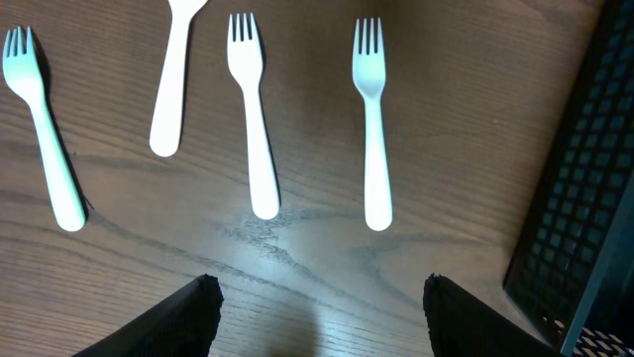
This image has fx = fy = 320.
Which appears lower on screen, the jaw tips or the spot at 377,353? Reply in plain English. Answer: In the photo, the spot at 377,353 appears lower than the jaw tips.
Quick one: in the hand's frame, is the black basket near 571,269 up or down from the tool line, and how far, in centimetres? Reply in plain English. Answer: The gripper should go 7.1cm down.
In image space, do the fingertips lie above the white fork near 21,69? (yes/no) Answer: No.
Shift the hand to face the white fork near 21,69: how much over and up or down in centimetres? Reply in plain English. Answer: It needs 22.0cm to the left and 4.1cm up.
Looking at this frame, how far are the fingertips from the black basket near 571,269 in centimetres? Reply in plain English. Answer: Something like 19.9cm.
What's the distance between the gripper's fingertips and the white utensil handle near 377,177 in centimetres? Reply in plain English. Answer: 17.4cm from the fingertips.
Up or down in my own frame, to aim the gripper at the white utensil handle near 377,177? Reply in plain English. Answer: It's down.
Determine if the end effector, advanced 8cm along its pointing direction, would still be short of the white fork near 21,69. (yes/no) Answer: yes
